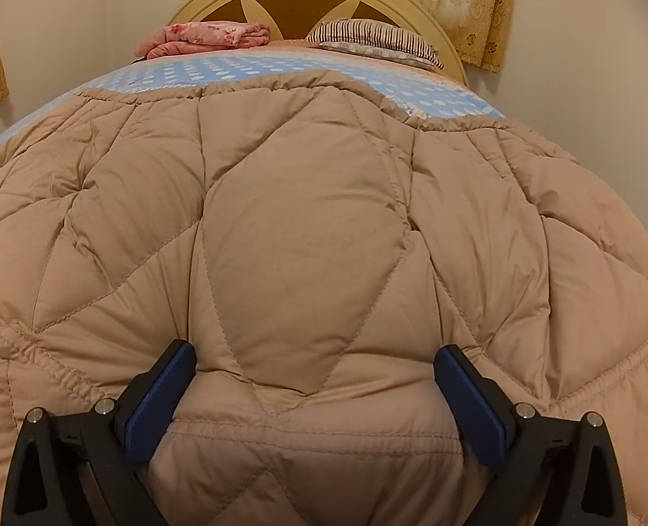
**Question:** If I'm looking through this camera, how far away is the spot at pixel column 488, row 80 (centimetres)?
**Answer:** 126

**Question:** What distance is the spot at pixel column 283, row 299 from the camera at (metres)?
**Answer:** 0.10

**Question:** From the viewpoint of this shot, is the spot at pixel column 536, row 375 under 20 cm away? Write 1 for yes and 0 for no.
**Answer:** 1

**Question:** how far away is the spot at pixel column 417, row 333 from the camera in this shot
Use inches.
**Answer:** 4

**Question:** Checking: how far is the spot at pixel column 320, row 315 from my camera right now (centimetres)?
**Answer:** 10

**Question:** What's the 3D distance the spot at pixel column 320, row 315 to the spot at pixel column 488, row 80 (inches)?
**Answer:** 74

